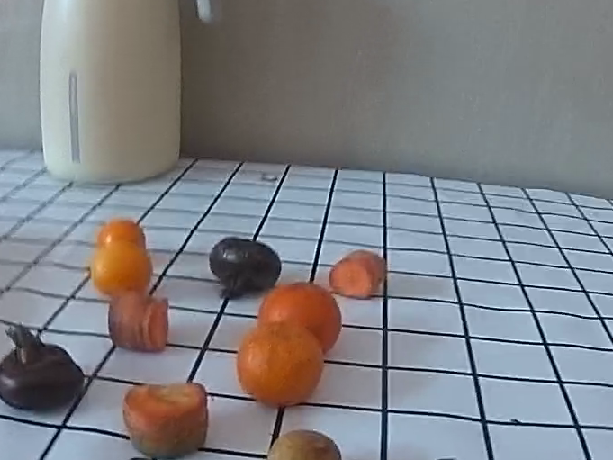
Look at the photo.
Operator: If the cream thermos jug were shoved straight away from the dark wrinkled fruit at pixel x=246, y=268, which way would it slide in the camera's view, right or left?
Robot: Left
Operator: After rotating the frame by 180°, which direction from the cream thermos jug, left or right, would you look to find the orange at pixel x=280, y=357?
Robot: Left
Operator: Suppose the image is a map with north at the bottom. Is the dark wrinkled fruit at pixel x=246, y=268 north of the cream thermos jug?
Robot: Yes
Operator: If y counts upward from the bottom of the image, does min(y of the orange at pixel x=280, y=357, y of the cream thermos jug) equal the y of the orange at pixel x=280, y=357?
Robot: Yes
